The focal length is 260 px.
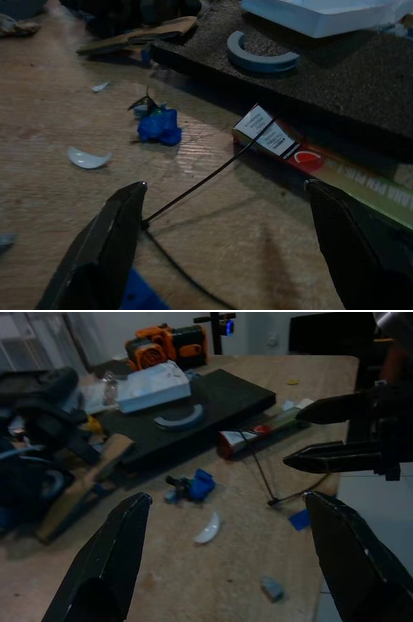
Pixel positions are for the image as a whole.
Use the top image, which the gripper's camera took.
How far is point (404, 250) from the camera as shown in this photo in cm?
6.5

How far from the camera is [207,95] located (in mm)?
260

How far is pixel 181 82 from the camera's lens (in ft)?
0.92

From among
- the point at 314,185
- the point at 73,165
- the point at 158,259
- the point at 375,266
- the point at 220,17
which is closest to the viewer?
the point at 375,266

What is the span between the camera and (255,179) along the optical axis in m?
0.19

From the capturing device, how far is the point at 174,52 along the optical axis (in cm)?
23.7

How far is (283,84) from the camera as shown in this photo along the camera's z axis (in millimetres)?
199

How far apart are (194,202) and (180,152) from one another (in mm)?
46

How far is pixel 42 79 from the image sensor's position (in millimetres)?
293

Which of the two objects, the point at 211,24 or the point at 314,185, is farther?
the point at 211,24

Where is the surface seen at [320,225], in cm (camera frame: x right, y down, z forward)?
(4.1, 2.6, 9.2)

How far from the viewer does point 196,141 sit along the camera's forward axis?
0.21 metres

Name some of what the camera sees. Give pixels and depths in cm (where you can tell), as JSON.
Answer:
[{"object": "thin black wire", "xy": [206, 178]}, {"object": "tube", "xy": [284, 145], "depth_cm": 17.3}]

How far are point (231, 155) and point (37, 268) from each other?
0.14 meters

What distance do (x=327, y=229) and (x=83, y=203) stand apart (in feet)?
0.51

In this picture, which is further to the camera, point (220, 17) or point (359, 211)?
point (220, 17)

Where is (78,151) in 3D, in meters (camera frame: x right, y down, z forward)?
(-0.103, -0.001, 0.214)

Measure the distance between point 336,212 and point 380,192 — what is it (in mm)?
85
